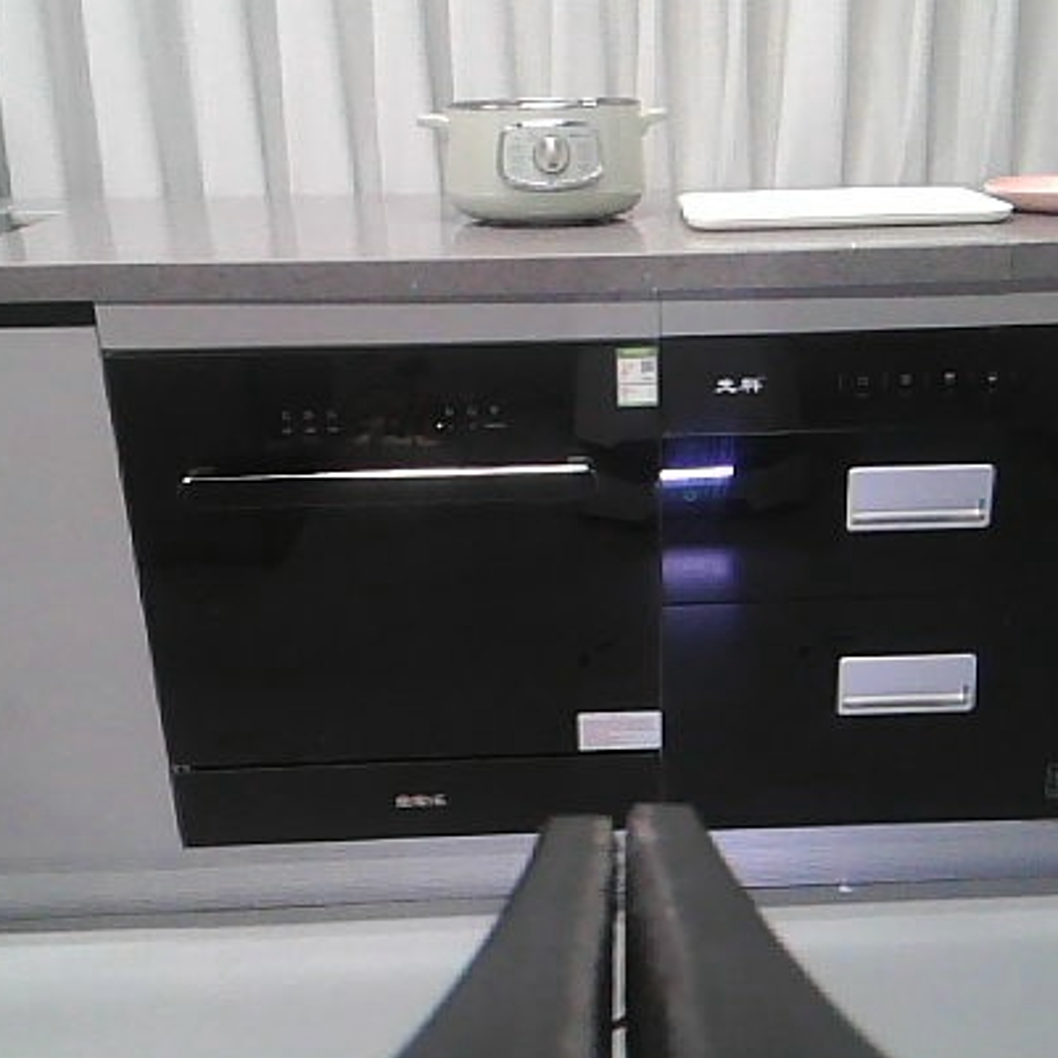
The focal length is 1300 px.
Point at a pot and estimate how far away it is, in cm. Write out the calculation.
Pixel: (526, 162)
Edge pixels: (444, 160), (642, 160)
Span in the image = 642 - 444 = 198 px
Real span ≈ 23.5 cm
Depth = focal length * real span / span in the image = 1300 * 23.5 / 198 = 154.3 cm
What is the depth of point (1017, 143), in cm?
194.1
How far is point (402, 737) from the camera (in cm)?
155.3
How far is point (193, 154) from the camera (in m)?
1.938
